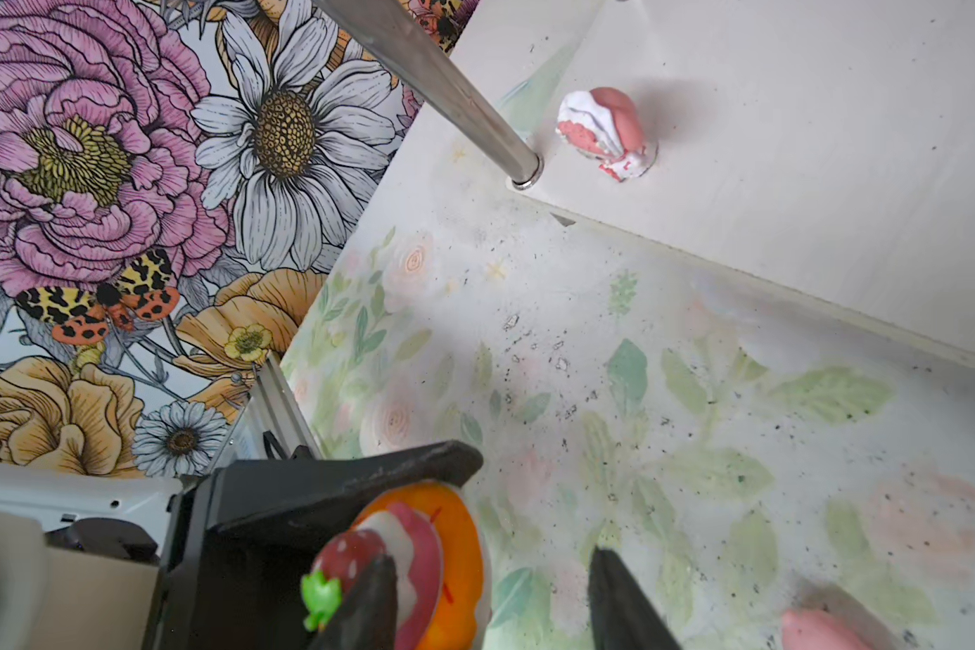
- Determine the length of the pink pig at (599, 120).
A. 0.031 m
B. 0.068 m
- B. 0.068 m
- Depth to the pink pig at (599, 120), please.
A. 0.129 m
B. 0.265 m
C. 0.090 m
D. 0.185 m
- B. 0.265 m
